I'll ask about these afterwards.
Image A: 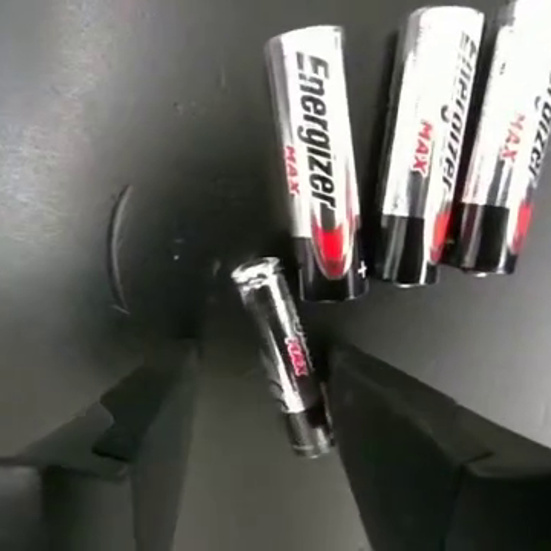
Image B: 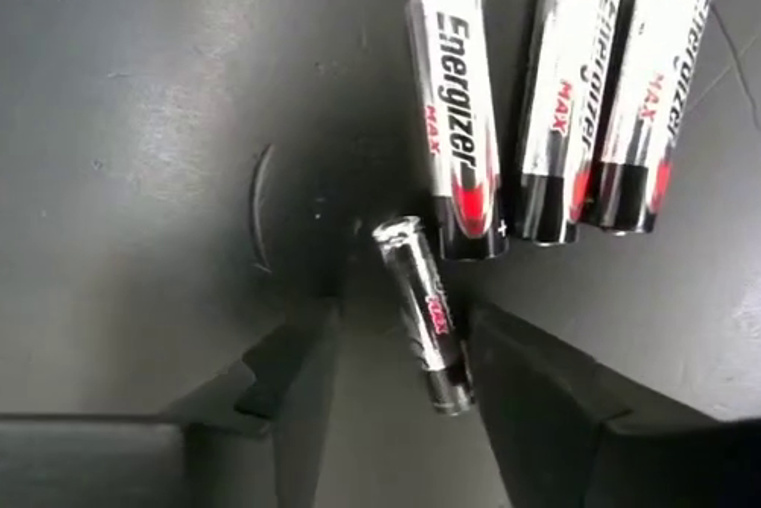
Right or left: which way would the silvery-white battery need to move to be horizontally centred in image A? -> left
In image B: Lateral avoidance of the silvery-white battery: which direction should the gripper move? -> left
